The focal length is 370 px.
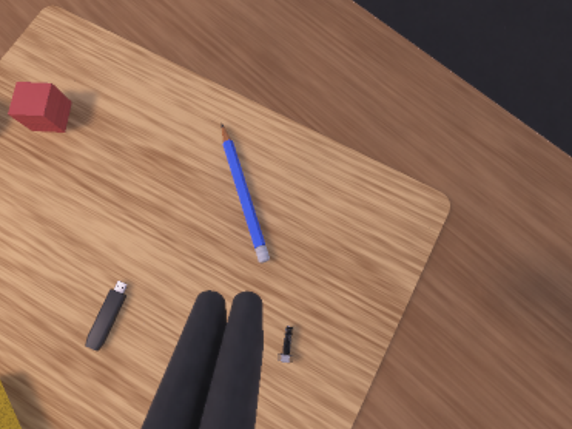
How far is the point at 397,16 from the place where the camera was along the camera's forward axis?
128.2 centimetres

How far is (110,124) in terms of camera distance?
0.990 ft

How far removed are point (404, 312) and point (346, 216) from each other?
3.13 inches

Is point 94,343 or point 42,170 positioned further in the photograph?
point 42,170

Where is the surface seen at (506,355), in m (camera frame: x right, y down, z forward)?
(0.151, 0.097, 0.259)

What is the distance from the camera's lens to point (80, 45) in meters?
0.320

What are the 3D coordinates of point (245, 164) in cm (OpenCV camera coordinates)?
(-3.1, -3.9, 29.2)

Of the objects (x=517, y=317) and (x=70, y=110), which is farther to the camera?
(x=70, y=110)

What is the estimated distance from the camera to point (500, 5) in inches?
50.75

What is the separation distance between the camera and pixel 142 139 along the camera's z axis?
298mm

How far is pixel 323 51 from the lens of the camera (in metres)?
0.319

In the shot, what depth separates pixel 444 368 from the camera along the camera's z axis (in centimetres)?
25.8

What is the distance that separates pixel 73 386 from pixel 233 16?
1.043 ft

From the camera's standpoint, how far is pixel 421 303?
0.880 feet

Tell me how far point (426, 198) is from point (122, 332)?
0.794 ft

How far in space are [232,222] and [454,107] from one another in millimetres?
202

